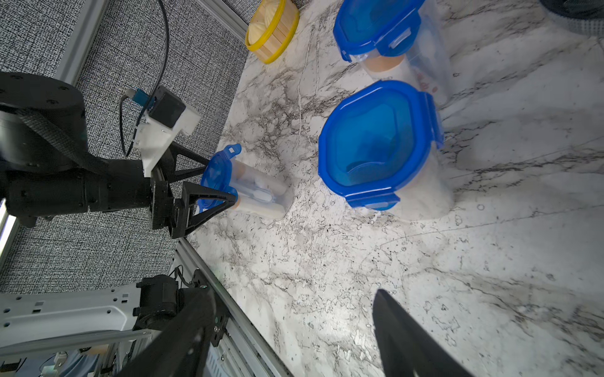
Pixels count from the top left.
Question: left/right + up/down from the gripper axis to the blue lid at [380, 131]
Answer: The offset is 6.0 cm to the right and 5.1 cm up.

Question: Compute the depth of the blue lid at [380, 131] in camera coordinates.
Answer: That's 15.1 cm.

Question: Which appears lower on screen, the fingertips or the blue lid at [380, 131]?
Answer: In the 2D image, the fingertips appear lower than the blue lid at [380, 131].

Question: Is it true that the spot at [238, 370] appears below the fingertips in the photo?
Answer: Yes.

